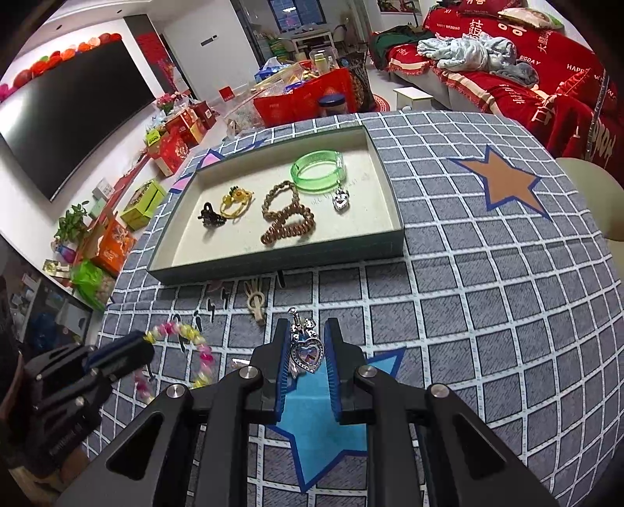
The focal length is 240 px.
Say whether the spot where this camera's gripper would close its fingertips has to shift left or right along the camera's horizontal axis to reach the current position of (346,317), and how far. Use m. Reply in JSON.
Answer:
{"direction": "right", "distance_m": 0.033}

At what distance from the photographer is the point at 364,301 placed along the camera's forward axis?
0.196 m

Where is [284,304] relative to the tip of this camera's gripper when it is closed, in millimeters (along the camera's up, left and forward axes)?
(2, 20, 87)

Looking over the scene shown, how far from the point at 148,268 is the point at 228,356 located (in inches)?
6.24

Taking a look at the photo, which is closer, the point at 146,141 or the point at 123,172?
the point at 123,172

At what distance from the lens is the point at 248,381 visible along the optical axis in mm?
73

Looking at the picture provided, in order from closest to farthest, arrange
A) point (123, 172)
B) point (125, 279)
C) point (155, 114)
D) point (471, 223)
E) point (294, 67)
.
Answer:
point (471, 223) < point (125, 279) < point (294, 67) < point (123, 172) < point (155, 114)

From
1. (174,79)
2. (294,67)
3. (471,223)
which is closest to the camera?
(471,223)

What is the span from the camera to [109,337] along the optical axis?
262 mm

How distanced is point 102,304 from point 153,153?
142.5cm

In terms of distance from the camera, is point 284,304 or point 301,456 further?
point 284,304

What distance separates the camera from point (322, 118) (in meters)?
0.409

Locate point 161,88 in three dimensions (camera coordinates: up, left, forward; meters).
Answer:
(2.411, 1.950, 2.118)

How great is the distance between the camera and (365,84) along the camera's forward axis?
730 mm

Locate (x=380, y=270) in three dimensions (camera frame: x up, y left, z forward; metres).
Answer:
(-0.003, -0.067, 0.208)

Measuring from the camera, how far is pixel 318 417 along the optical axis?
0.155m

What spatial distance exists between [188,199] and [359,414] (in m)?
0.382

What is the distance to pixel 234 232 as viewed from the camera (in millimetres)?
286

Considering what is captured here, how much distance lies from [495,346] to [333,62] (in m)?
1.219

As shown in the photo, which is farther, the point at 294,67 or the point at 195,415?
the point at 294,67

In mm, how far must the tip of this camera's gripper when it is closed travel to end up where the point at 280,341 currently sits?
33

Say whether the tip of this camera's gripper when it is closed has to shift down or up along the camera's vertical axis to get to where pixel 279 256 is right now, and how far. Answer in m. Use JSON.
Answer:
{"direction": "up", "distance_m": 0.046}

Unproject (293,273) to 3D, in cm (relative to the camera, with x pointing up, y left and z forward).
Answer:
(-0.6, 1.2, 23.3)

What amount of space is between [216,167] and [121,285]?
0.257 meters

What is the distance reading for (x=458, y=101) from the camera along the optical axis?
913 mm

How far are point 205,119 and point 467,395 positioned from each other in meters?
3.139

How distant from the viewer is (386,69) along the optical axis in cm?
175.0
